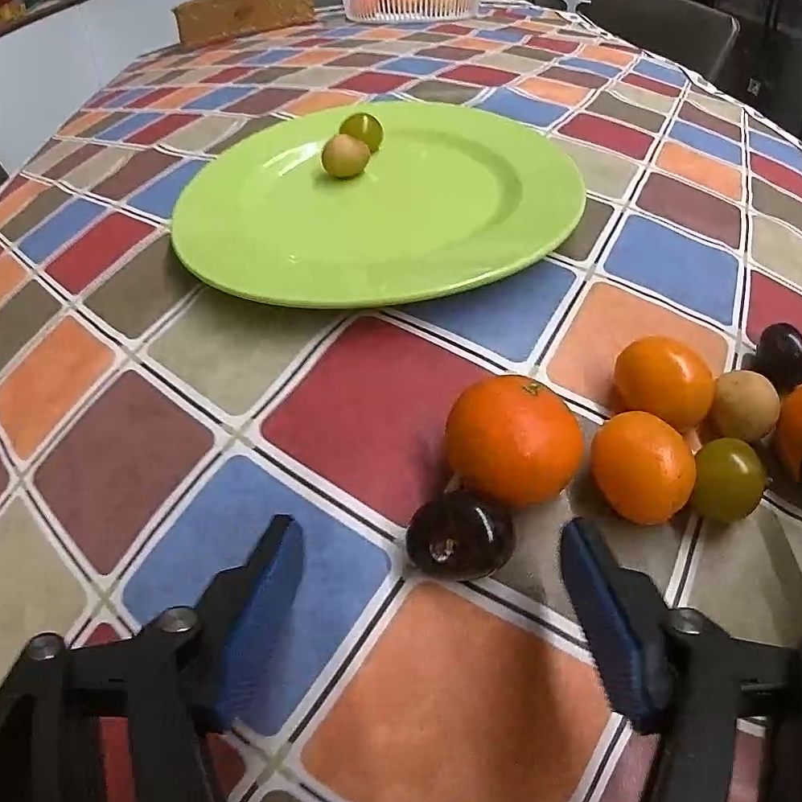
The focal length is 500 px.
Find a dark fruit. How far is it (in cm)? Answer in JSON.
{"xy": [457, 535], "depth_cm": 12.4}
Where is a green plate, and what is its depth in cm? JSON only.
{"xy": [461, 198], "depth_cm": 25.0}
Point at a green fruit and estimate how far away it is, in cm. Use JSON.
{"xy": [729, 474], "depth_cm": 13.1}
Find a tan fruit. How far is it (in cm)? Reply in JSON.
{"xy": [747, 405], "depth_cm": 14.7}
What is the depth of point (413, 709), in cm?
11.4
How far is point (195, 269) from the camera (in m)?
0.19
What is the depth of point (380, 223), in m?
0.24
